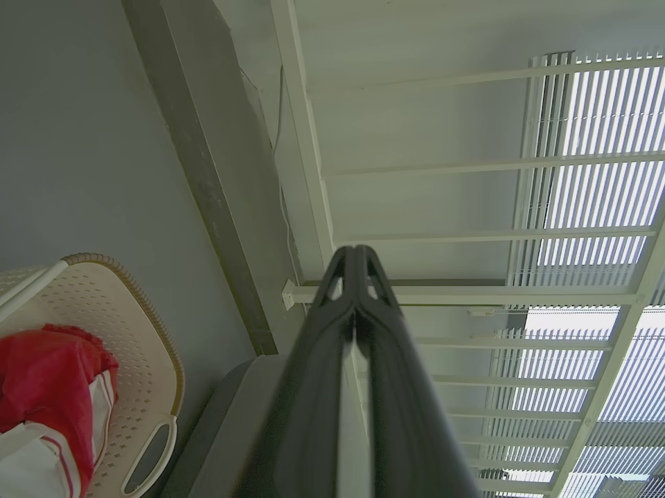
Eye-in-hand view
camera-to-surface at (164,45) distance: 23.0 in
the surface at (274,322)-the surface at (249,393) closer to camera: the surface at (249,393)
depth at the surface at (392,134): 37.1 in
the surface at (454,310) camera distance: 45.2 in
